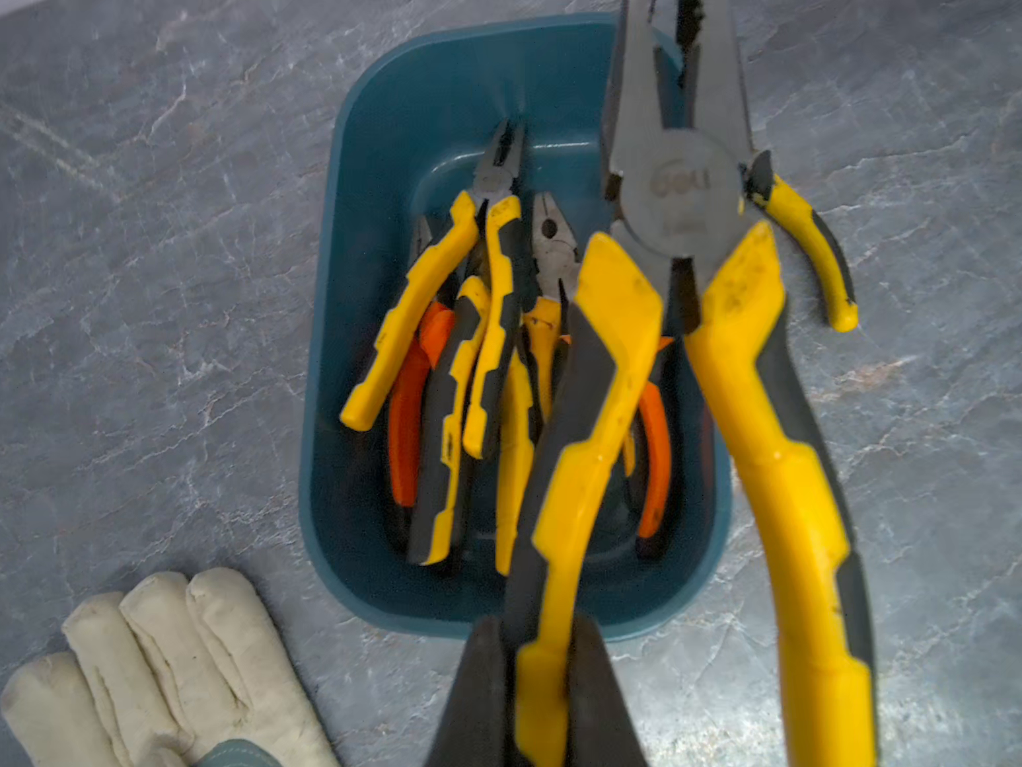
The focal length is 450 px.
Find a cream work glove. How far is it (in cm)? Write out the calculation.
Position in the image: (173, 689)
Edge pixels: (9, 681), (298, 681)
Size in pixels = 298 - 9 = 289 px
Physical size ≈ 15.2 cm
Depth = focal length * physical size / size in pixels = 450 * 15.2 / 289 = 23.7 cm
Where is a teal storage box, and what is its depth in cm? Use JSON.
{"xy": [424, 108], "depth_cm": 22.9}
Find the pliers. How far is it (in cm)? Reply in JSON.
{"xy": [706, 279], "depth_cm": 6.9}
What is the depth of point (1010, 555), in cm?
19.7
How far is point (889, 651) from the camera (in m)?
0.20
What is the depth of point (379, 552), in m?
0.20
